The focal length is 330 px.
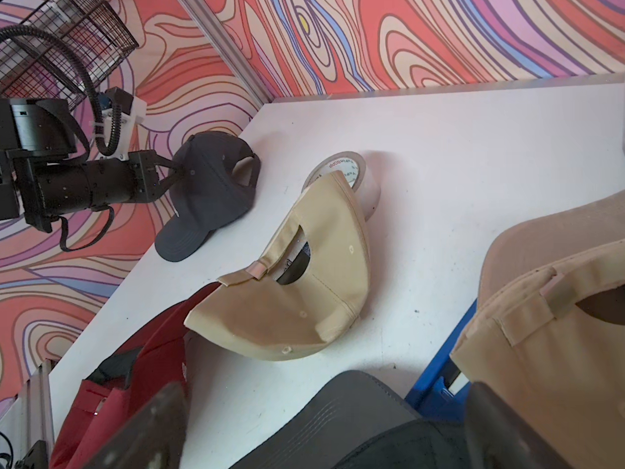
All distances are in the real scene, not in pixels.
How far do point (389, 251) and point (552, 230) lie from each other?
0.16 meters

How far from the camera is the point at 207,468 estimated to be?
14.47 inches

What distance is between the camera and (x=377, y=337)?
33.5 centimetres

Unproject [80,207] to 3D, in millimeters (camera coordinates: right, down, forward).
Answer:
(-280, -32, 417)

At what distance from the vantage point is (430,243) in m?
0.36

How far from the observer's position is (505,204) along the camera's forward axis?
1.081 ft

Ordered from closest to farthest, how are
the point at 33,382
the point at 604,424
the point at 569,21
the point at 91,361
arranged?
1. the point at 604,424
2. the point at 569,21
3. the point at 91,361
4. the point at 33,382

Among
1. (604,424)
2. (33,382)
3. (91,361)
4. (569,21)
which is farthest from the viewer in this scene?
(33,382)

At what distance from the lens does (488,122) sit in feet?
1.31

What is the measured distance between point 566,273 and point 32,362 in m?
0.91

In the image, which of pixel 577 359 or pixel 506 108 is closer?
pixel 577 359

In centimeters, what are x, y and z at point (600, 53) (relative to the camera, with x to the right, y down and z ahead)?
(32.4, -18.9, 34.6)

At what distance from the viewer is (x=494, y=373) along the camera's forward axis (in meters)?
0.19

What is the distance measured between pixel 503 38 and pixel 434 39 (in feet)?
0.32

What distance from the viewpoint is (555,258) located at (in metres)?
0.23

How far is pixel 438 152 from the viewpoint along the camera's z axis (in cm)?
42.1

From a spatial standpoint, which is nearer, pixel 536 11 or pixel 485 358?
pixel 485 358

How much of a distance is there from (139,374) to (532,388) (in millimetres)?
329

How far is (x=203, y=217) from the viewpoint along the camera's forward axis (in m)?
0.59

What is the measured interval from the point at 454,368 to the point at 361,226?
0.15 meters

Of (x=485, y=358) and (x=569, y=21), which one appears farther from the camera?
(x=569, y=21)

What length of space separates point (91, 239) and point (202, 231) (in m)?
0.29

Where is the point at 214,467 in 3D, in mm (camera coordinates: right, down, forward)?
(-99, 221, 365)
